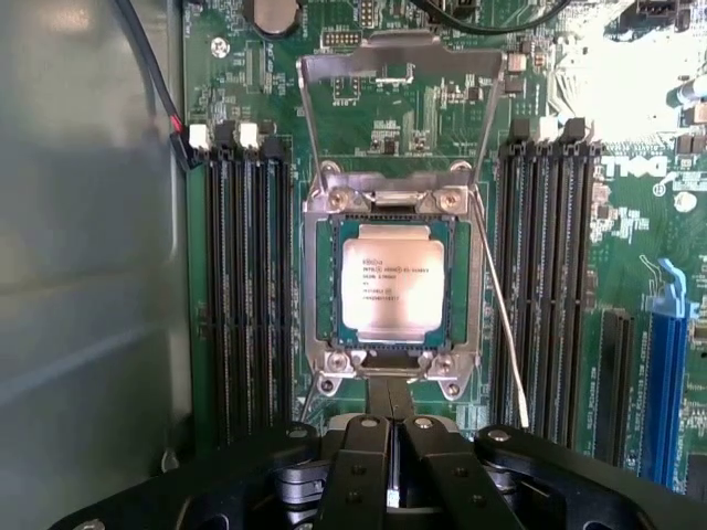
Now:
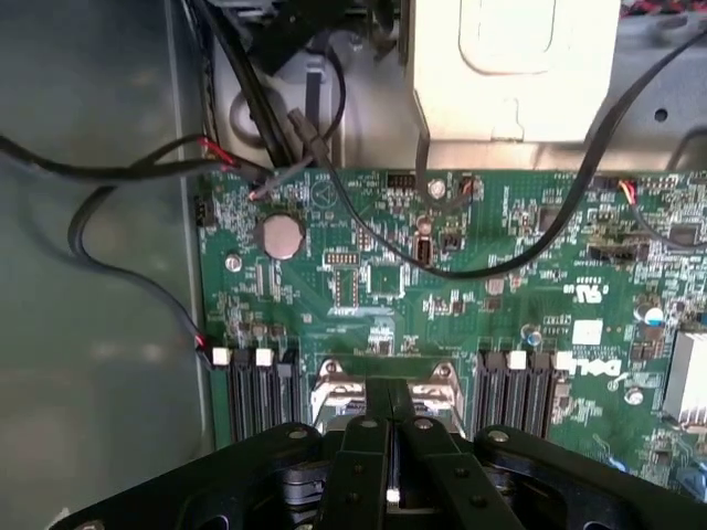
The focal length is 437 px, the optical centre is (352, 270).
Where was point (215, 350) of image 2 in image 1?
[193, 127]
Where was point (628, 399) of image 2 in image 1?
[678, 206]
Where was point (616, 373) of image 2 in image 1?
[662, 174]
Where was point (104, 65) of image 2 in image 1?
out of view
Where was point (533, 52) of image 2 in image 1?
out of view
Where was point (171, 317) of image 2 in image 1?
[143, 69]
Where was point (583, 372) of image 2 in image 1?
[623, 173]
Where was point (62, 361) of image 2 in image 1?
out of view
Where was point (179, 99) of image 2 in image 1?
out of view
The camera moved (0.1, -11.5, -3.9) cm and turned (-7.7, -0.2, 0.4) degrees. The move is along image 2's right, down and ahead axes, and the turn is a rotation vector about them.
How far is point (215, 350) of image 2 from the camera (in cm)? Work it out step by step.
In image 1: (193, 127)
Lens distortion: small
With the camera's turn undone = (193, 127) rotated by (7.7, 0.2, -0.4) degrees = (185, 60)
Shift in y = 60 - 350 = -290 px
Pixels from centre = 60 - 270 = -210 px
Depth = (focal length · move down - pixels from centre · move ahead) / shift = (437 · (-11.5) - (-210) · (-3.9)) / (-290) = (-5025.5 - 819) / (-290) = -5844.5 / (-290) = 20.2 cm
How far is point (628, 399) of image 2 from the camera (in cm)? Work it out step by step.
In image 1: (678, 206)
Lens distortion: small
With the camera's turn undone = (678, 206) rotated by (7.7, 0.2, -0.4) degrees = (690, 142)
Shift in y = 142 - 399 = -257 px
Pixels from centre = 142 - 270 = -128 px
Depth = (focal length · move down - pixels from centre · move ahead) / shift = (437 · (-11.5) - (-128) · (-3.9)) / (-257) = (-5025.5 - 499.2) / (-257) = -5524.7 / (-257) = 21.5 cm
